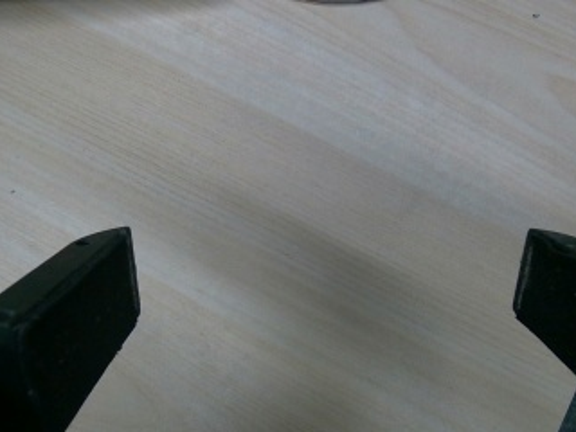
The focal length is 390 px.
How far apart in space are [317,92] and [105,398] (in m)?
0.152

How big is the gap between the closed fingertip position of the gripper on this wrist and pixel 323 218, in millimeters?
48

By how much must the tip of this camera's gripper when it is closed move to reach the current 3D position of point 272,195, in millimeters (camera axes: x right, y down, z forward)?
(-16, -15, 49)

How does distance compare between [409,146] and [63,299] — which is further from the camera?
[409,146]

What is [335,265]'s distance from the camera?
15.8cm

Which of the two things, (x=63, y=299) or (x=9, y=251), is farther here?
(x=9, y=251)

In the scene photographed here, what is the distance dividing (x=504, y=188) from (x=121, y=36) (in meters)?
0.174

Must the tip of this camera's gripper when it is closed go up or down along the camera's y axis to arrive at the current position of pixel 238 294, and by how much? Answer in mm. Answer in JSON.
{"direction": "down", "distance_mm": 25}

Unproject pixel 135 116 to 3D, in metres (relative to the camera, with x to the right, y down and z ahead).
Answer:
(-0.064, -0.042, 0.166)

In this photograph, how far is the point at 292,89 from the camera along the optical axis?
0.165 m

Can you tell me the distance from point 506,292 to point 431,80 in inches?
3.63

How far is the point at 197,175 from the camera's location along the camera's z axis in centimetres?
16.3

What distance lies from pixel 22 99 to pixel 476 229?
0.653ft

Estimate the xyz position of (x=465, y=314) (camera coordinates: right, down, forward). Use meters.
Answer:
(0.071, 0.039, 0.155)

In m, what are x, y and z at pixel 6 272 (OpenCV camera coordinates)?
(-0.116, 0.023, 0.161)

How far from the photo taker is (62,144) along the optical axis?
166 millimetres

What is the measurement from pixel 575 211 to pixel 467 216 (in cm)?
4.4

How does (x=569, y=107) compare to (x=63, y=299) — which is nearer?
(x=63, y=299)

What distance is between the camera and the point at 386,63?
0.540 ft

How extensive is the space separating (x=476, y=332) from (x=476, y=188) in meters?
0.058

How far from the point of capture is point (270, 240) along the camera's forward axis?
160 mm

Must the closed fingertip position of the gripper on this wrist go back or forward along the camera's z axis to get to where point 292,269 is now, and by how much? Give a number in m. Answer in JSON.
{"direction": "forward", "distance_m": 0.046}

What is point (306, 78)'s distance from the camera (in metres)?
0.165

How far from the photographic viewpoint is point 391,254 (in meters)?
0.158

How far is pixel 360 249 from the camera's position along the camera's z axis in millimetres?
158
